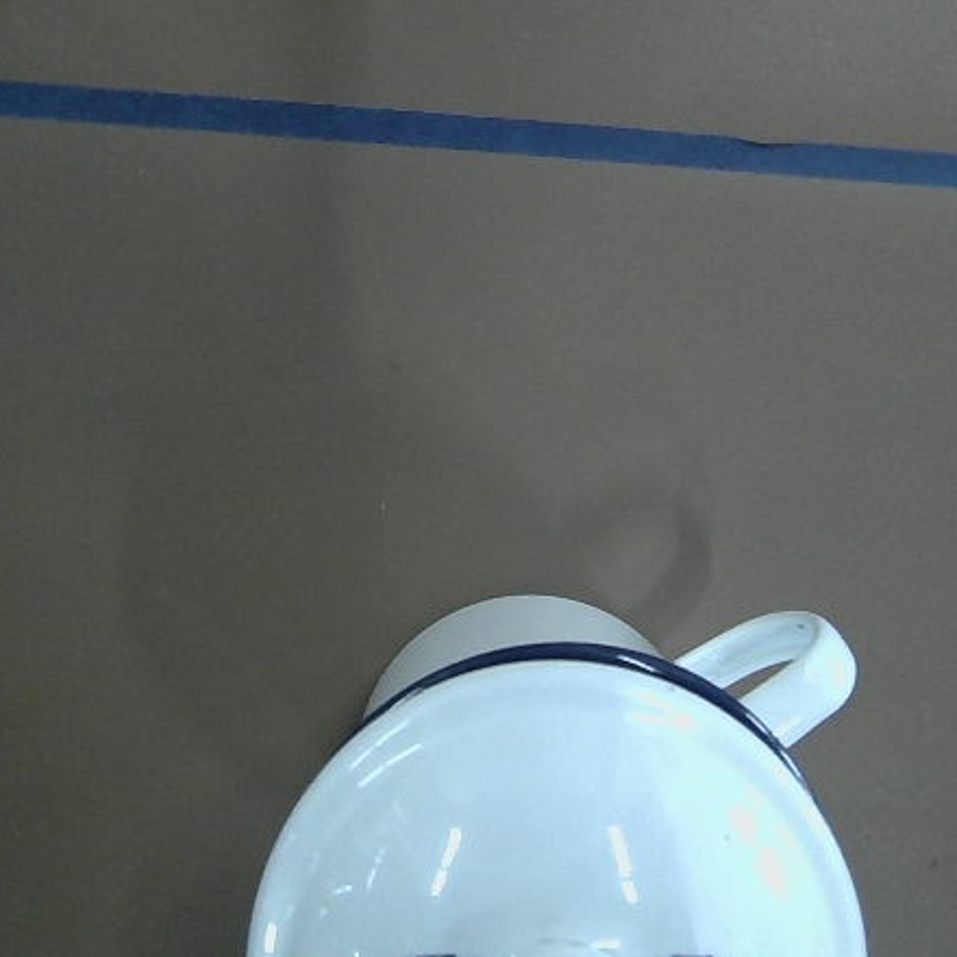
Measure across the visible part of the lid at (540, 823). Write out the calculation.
Real span ≈ 9.3 cm
Opposite edges: (288, 823), (823, 823)
Span in the image = 823 - 288 = 535 px
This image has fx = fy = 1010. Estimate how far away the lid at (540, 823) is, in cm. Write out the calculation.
Depth = focal length × real span / span in the image = 1010 × 9.3 / 535 = 17.6 cm
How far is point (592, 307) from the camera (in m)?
0.28
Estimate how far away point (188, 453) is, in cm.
28.4
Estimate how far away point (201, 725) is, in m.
0.29
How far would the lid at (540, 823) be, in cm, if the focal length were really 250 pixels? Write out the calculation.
Depth = focal length × real span / span in the image = 250 × 9.3 / 535 = 4.3 cm
